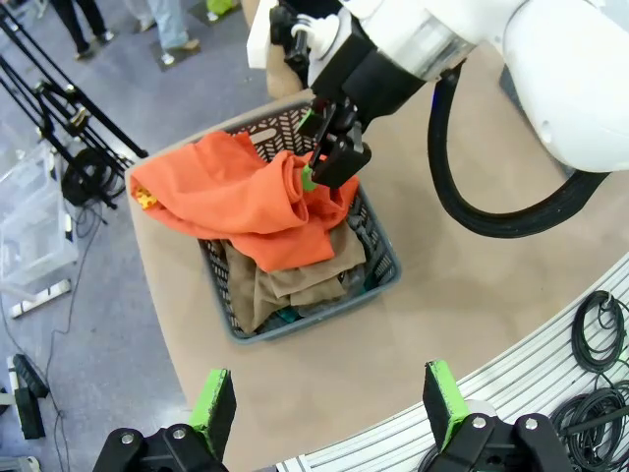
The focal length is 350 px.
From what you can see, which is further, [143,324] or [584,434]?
[143,324]

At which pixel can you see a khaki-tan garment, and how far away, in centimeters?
(296, 279), 42.8 centimeters

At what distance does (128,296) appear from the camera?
1448 millimetres

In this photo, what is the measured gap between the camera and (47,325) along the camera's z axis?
1.421 meters

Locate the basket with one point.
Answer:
[377,279]

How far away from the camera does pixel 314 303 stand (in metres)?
0.499

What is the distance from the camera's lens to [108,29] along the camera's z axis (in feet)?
6.785

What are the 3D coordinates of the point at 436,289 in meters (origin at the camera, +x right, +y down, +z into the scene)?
(0.184, 0.059, 0.535)

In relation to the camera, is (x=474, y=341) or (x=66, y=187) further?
(x=66, y=187)

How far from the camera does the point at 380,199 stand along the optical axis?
1.910 feet

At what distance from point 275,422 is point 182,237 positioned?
1.117ft

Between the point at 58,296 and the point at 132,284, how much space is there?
1.591ft

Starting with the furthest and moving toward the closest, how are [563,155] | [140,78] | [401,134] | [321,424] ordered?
[140,78] > [401,134] > [321,424] > [563,155]

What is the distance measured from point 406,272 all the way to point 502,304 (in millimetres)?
172

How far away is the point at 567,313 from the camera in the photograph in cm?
64.7

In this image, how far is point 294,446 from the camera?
477 millimetres

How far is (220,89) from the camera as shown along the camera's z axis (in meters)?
1.755

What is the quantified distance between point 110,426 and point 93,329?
1.498ft

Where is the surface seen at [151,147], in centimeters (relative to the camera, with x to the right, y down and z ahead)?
(-88.1, -55.1, 167.2)
